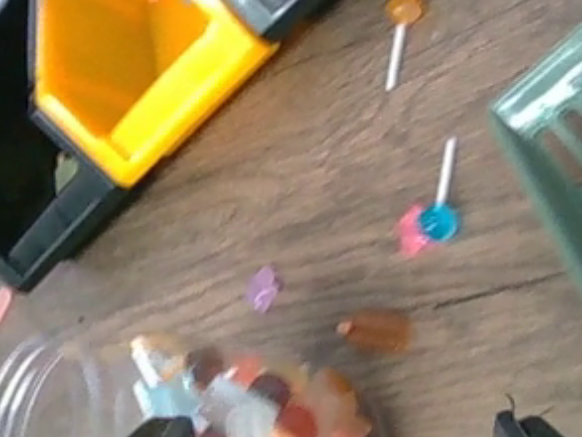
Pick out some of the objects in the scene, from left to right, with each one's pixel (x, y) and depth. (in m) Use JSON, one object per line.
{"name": "purple candy", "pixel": [265, 285], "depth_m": 0.363}
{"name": "brown bottle-shaped gummy", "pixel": [368, 330], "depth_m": 0.308}
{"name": "pink star candy", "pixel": [412, 241], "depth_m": 0.306}
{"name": "lollipop", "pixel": [441, 223], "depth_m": 0.294}

